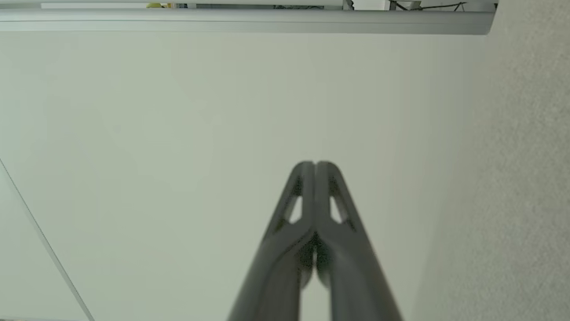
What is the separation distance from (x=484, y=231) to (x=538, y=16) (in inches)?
7.11

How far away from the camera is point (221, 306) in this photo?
3.925 ft

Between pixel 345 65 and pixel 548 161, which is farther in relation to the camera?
pixel 345 65

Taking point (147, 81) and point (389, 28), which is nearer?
point (389, 28)

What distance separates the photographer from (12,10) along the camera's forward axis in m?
0.722

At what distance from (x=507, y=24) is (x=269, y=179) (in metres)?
0.635

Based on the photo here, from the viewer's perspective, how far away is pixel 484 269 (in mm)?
323

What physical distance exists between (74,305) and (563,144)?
1.445 meters

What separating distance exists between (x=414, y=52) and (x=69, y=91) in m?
0.676

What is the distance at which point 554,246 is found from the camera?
214 mm

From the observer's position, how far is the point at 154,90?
30.62 inches

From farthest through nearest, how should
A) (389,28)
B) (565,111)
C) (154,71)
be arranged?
1. (154,71)
2. (389,28)
3. (565,111)

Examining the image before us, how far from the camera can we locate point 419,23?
2.068 ft

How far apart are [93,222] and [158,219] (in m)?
0.181

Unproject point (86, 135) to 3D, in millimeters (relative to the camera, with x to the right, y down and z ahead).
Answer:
(-425, -55, 866)

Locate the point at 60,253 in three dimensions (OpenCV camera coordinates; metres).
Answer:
(-0.624, 0.258, 1.131)

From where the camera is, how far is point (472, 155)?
364 millimetres

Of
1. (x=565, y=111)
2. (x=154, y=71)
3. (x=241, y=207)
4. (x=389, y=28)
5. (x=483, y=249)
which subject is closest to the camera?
(x=565, y=111)

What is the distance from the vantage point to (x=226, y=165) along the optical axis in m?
0.867

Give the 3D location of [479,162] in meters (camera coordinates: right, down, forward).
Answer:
(0.181, 0.001, 0.345)

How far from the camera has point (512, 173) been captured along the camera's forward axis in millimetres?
272

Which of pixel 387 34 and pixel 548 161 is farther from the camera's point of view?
pixel 387 34

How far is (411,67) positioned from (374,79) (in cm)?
7.1
